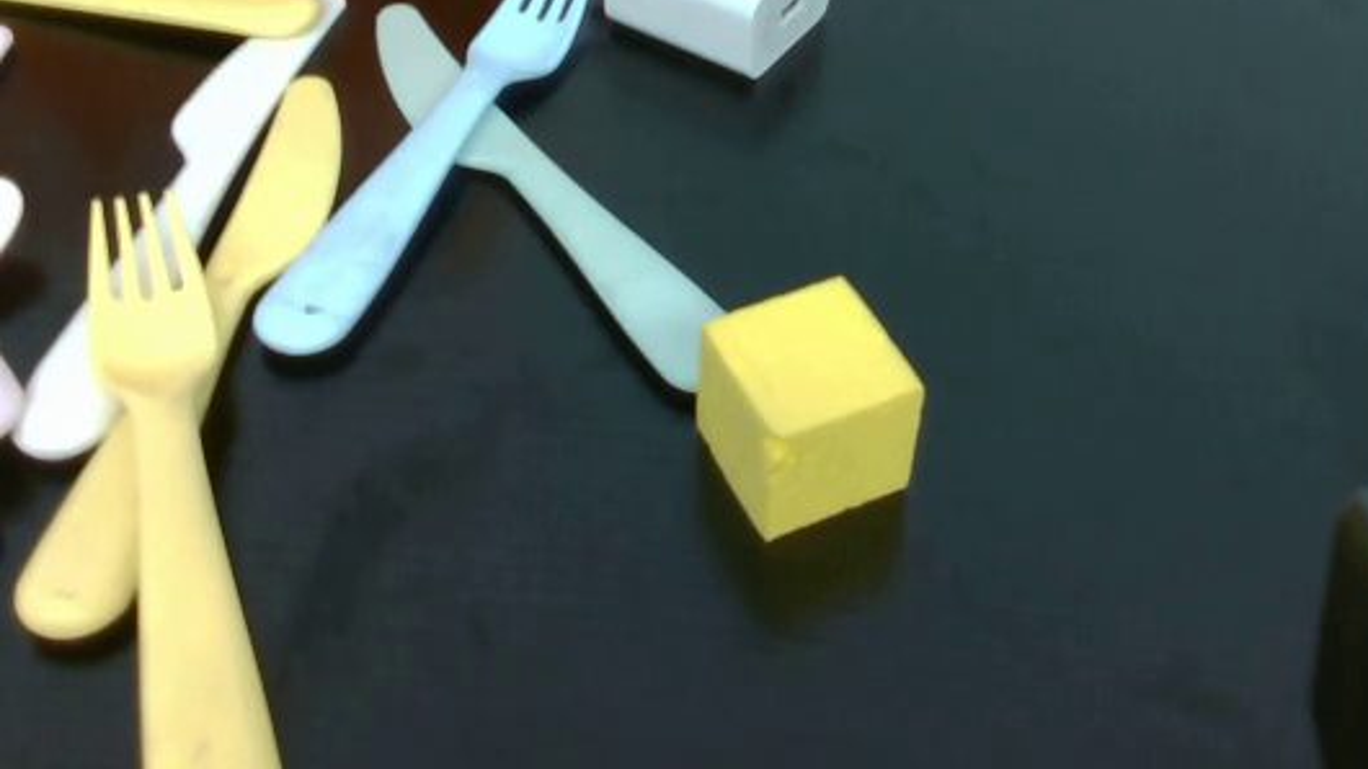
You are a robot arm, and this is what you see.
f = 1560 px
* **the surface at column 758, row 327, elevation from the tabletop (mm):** 33
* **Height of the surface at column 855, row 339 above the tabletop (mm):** 33
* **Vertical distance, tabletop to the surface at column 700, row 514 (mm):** 0
